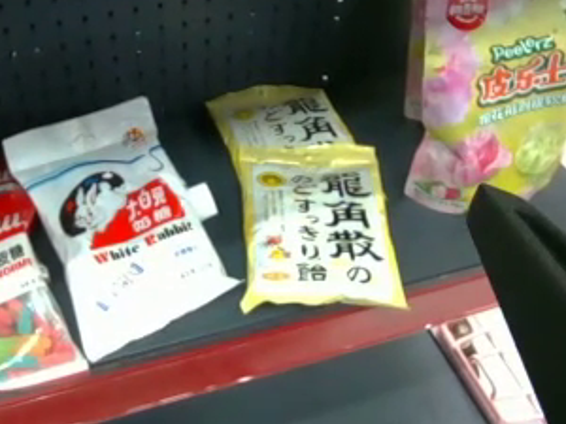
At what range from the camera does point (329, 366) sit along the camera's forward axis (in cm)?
92.5

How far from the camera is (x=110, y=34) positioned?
0.584 metres

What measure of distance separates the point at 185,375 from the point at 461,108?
12.54 inches

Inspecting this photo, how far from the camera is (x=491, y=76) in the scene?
0.543 metres

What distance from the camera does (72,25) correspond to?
560mm

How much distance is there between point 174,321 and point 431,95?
0.285 meters

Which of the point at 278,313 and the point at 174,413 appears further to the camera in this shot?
the point at 174,413

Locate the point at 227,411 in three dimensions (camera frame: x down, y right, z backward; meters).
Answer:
(0.281, -0.079, -0.854)

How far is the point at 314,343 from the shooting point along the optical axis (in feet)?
1.707

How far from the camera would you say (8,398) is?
0.428 m

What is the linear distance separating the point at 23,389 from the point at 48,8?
1.101 feet

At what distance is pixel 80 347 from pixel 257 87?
0.359 metres

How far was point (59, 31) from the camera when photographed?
1.833ft

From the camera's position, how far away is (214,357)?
1.594 feet

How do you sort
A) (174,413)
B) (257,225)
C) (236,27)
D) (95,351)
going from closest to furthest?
(95,351) → (257,225) → (236,27) → (174,413)

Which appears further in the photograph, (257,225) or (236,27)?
(236,27)

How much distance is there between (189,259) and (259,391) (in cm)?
43.7

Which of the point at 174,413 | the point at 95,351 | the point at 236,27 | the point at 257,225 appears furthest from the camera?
the point at 174,413

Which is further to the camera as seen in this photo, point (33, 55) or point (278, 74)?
point (278, 74)

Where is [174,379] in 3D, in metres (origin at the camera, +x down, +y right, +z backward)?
(0.134, -0.087, -0.481)

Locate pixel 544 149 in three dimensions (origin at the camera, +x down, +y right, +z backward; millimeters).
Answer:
(-54, 229, -594)

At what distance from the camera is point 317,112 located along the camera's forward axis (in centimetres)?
67.0

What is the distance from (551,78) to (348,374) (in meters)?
0.522
